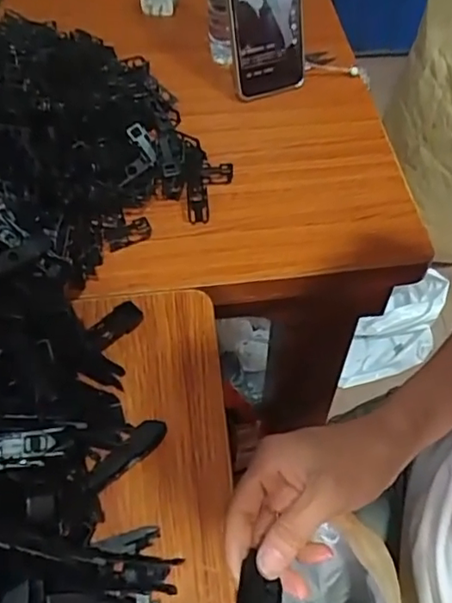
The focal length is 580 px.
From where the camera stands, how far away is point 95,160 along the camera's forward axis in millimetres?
503

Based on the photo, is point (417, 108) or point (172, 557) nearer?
point (172, 557)

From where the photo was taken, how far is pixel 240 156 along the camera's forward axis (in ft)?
1.86

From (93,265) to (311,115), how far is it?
281 millimetres

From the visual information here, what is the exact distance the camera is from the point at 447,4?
0.88 metres

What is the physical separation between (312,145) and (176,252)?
19.1 cm

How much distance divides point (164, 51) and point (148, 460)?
1.600ft

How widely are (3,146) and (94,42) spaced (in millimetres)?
248

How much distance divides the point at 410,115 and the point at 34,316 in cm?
80.8

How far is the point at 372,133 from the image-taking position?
58.2 centimetres

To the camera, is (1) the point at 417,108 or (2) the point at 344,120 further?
(1) the point at 417,108

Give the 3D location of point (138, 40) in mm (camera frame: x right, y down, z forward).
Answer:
(-106, -315, 696)

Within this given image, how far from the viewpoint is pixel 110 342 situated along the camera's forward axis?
44.9 centimetres

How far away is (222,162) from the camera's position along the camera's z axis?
561 mm

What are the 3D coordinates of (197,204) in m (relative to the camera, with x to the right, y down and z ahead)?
(-0.026, -0.088, 0.527)

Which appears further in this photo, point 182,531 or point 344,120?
point 344,120

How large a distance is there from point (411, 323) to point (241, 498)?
2.621ft

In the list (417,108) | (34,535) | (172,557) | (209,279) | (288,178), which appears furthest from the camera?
(417,108)

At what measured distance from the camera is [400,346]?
1.06 metres

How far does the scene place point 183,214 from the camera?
1.727 ft

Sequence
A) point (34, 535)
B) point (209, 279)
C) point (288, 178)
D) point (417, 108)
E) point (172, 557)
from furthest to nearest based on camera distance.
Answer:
point (417, 108) → point (288, 178) → point (209, 279) → point (172, 557) → point (34, 535)

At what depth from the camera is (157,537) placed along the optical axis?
1.225 feet

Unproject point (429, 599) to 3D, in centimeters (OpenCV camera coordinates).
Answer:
(12.5, 18.3, 35.9)
